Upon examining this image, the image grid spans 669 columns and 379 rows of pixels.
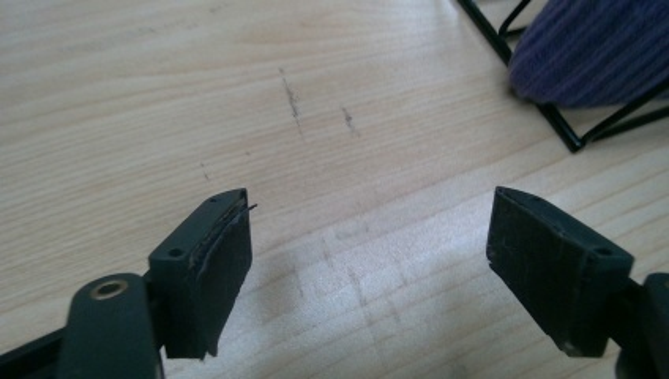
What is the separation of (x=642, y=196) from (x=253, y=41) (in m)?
0.183

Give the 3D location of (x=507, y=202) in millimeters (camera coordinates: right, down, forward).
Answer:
(45, 3, 89)

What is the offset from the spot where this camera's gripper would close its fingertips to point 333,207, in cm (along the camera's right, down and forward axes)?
(-1.0, 0.0, 2.2)

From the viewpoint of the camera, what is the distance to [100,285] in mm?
62

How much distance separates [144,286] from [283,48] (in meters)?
0.140

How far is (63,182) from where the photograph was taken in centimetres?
14.3

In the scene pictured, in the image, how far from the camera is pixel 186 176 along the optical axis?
14.3 cm

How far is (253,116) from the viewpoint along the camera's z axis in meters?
0.154

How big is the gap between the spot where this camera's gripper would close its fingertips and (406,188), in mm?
32

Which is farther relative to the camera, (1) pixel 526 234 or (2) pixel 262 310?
(2) pixel 262 310

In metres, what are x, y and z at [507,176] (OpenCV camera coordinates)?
(0.070, -0.006, 0.138)

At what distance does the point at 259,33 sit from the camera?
0.175m

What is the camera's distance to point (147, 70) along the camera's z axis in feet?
0.548

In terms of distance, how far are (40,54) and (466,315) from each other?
0.232 metres

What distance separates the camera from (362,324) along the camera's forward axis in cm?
11.8

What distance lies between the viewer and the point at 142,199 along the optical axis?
0.139 metres

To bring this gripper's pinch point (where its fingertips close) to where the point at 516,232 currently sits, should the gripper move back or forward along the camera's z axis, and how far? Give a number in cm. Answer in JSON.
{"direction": "back", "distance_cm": 2.7}

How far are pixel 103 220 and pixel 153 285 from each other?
9.2 centimetres

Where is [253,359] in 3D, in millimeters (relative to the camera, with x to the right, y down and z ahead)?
(-27, 57, 114)

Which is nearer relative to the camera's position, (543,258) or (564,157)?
(543,258)

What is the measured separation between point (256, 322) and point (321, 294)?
2.4 centimetres

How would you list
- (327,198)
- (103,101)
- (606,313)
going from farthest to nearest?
1. (103,101)
2. (327,198)
3. (606,313)

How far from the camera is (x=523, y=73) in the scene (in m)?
0.143

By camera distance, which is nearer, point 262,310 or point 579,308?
point 579,308

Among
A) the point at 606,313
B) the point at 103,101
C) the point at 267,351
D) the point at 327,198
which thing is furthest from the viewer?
the point at 103,101

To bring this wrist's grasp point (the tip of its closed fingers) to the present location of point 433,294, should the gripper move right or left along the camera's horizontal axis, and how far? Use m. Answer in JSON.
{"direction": "right", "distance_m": 0.025}
